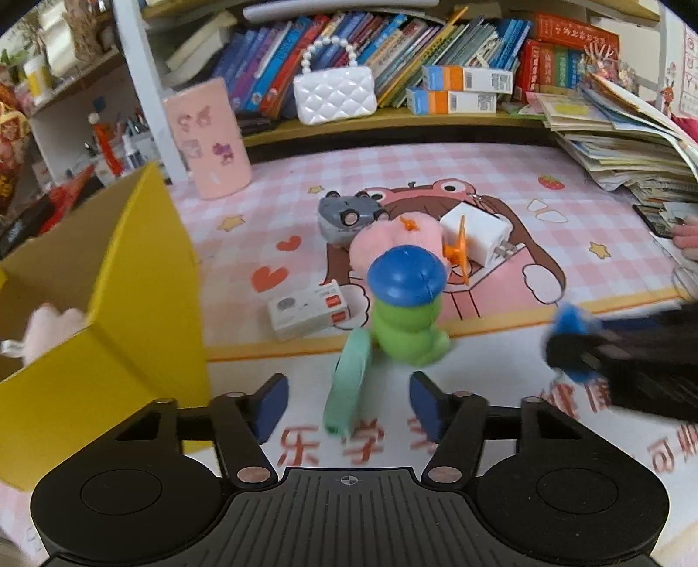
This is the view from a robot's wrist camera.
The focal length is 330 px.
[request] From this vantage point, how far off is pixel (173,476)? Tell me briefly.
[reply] The estimated depth of pixel (173,476) from the camera is 5.4 cm.
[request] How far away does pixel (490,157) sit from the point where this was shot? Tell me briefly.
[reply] Looking through the camera, pixel (490,157) is about 40.2 cm away.
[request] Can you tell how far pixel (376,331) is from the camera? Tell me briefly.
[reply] Pixel (376,331) is at a depth of 19.2 cm.
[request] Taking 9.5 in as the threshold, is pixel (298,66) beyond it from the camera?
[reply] Yes.
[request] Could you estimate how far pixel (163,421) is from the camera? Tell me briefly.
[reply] The distance from the camera to pixel (163,421) is 7.7 cm.
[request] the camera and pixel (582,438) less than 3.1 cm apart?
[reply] No.
